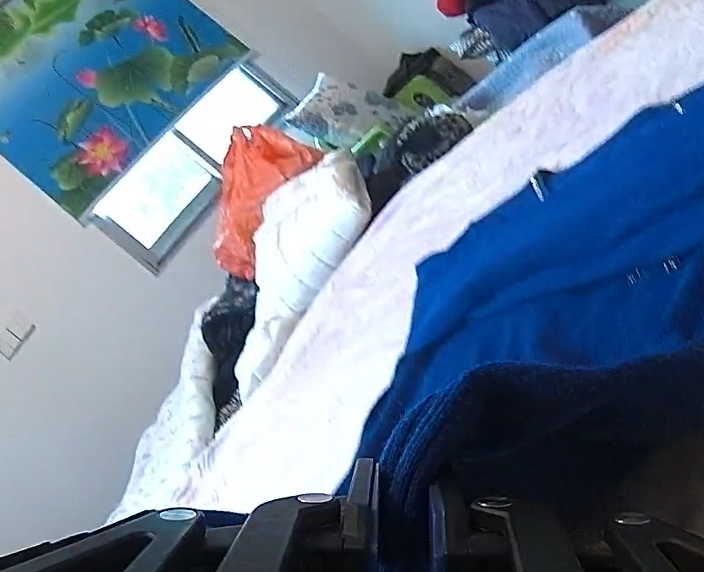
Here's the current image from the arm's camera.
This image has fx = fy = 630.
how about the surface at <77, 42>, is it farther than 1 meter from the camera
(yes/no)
yes
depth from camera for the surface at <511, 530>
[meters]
approx. 0.08 meters
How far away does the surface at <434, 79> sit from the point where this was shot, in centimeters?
approx. 284 centimeters
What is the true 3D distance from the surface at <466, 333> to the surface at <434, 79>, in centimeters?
approx. 256 centimeters
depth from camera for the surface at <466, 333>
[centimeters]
approx. 50 centimeters
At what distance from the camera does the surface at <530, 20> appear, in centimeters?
approx. 175 centimeters
